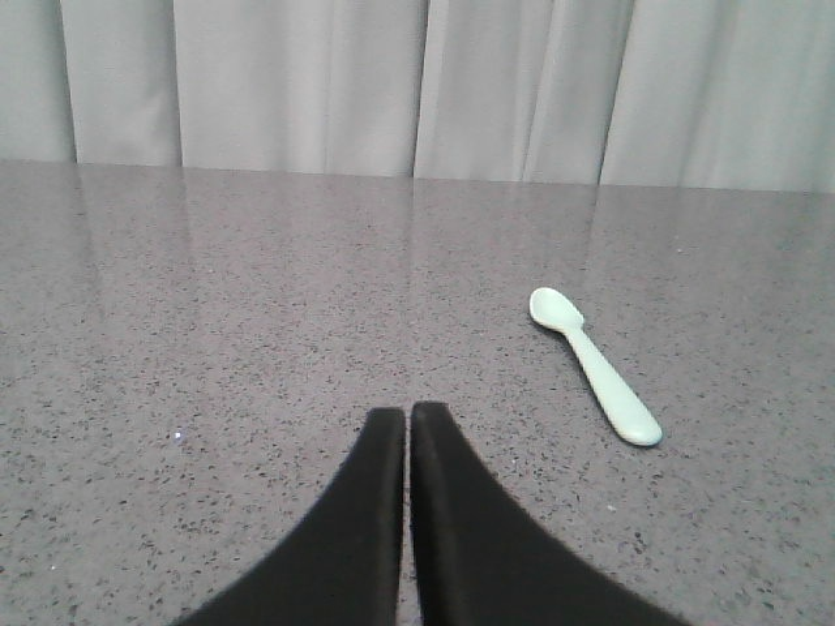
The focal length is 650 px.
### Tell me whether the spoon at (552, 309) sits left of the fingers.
No

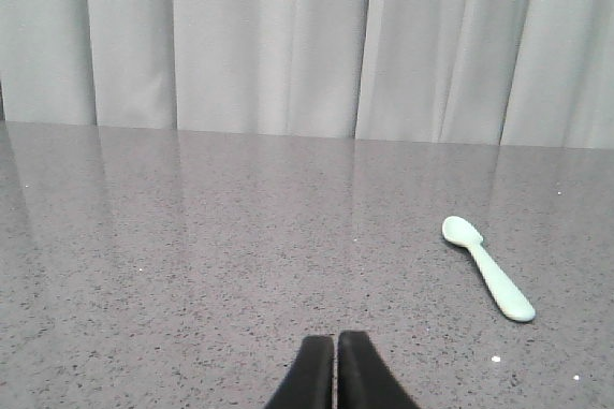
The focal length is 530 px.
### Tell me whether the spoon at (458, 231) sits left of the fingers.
No

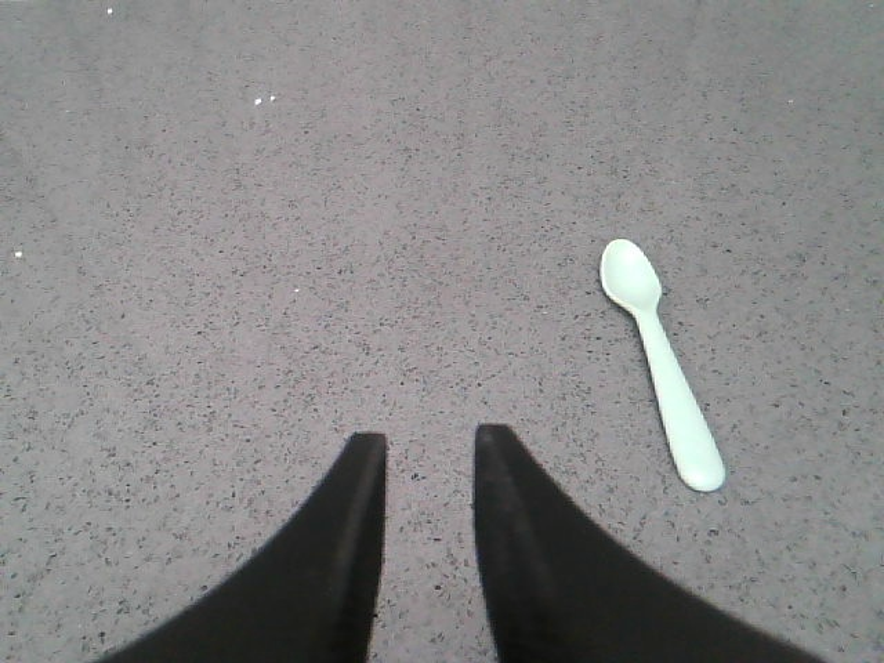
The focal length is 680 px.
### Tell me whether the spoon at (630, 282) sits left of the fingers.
No

